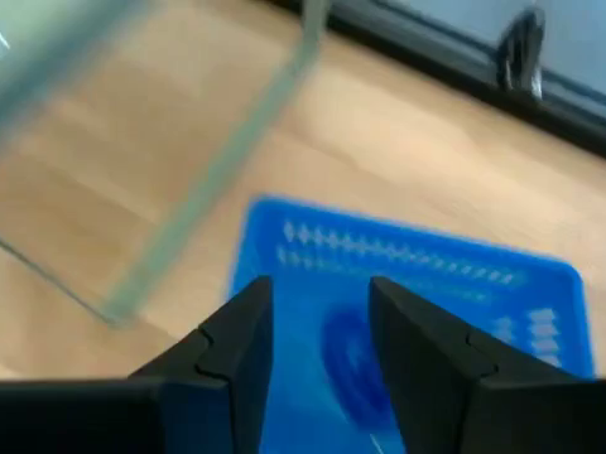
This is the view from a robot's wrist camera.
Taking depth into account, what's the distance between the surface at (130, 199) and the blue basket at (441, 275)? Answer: About 0.174m.
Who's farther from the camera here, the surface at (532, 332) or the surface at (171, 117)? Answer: The surface at (171, 117), I'd say.
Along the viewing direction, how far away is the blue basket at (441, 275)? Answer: The blue basket at (441, 275) sits about 0.213m away.
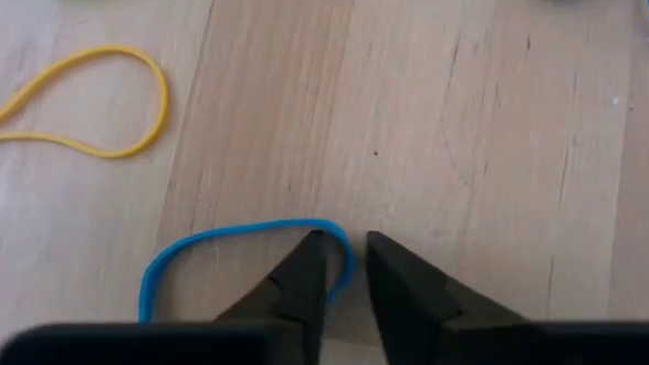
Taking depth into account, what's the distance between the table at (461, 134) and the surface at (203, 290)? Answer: About 0.084m.
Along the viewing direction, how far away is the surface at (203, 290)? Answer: The surface at (203, 290) sits about 0.095m away.
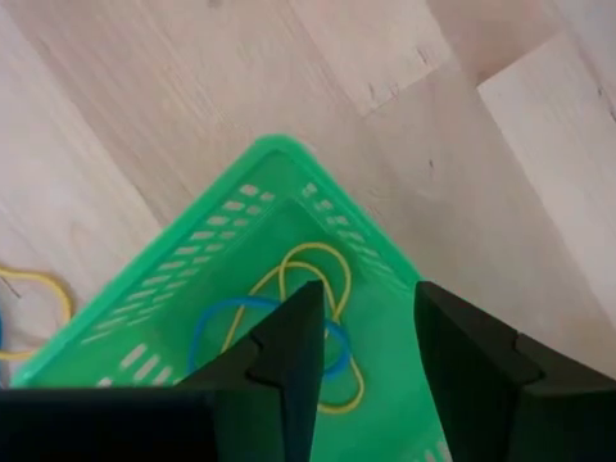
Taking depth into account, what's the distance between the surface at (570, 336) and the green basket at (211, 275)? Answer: About 0.157m.
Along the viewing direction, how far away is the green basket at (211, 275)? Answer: The green basket at (211, 275) sits about 0.172m away.
